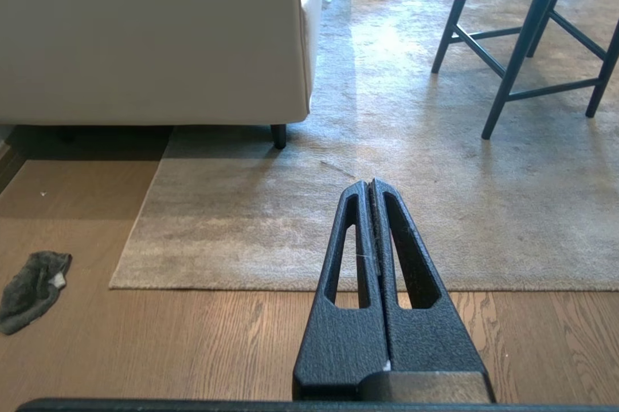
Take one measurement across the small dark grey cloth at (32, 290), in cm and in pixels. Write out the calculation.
Actual span ≈ 9.6 cm
Edge pixels: (14, 276), (51, 305)
Span in pixels = √((51 - 14)² + (305 - 276)²) = 47 px
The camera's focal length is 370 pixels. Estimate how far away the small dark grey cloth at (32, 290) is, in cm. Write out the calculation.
Depth = focal length × actual span / span in pixels = 370 × 9.6 / 47 = 75.6 cm
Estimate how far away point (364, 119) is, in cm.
115.7
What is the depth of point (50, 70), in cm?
81.4
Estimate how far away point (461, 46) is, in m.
1.420
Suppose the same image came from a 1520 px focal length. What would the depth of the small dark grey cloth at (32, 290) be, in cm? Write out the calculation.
Depth = focal length × actual span / span in pixels = 1520 × 9.6 / 47 = 310.5 cm
